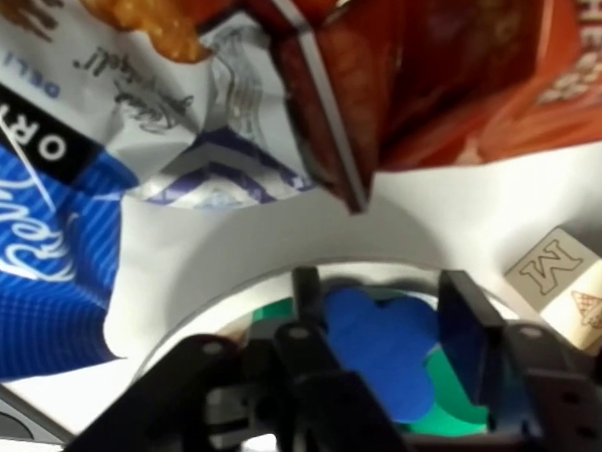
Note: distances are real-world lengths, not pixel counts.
[request] Compute the norm of the vector from point 429,111 to point 403,348.
[reply] 7.0 centimetres.
[request] Compute the norm of the vector from point 551,60 to point 76,447.
[reply] 9.5 centimetres.
[request] Compute the norm of the vector from point 204,143 to point 280,20.
[reply] 6.7 centimetres.
